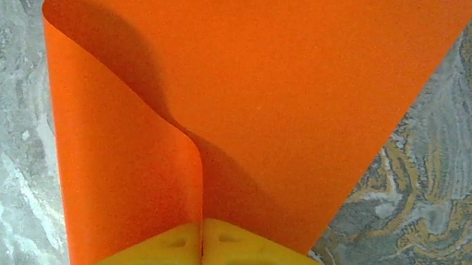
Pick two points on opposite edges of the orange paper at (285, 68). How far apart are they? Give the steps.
True size ≈ 10.6 cm
Endpoints: (52, 86), (441, 57)
Size in pixels = √((441 - 52)² + (86 - 57)²) = 390 px
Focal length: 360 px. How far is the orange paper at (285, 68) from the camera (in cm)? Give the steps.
Depth = focal length · true size / size in pixels = 360 · 10.6 / 390 = 9.8 cm
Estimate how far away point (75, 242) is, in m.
0.10
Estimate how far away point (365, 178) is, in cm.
9.2
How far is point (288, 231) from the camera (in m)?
0.09
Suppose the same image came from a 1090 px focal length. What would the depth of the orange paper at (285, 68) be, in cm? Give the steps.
Depth = focal length · true size / size in pixels = 1090 · 10.6 / 390 = 29.6 cm
